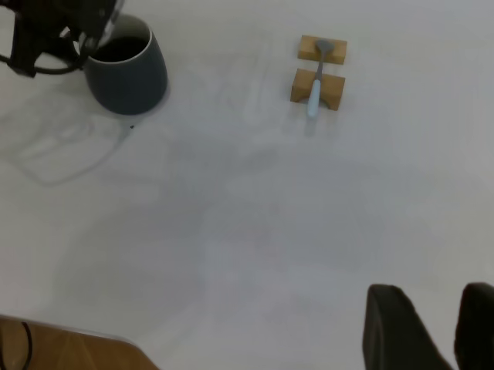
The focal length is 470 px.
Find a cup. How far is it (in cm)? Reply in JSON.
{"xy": [127, 73], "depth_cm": 51.3}
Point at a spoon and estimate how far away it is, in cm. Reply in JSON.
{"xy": [316, 86], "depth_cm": 53.8}
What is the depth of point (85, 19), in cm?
39.1
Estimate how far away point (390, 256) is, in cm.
48.0
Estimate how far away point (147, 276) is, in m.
0.471
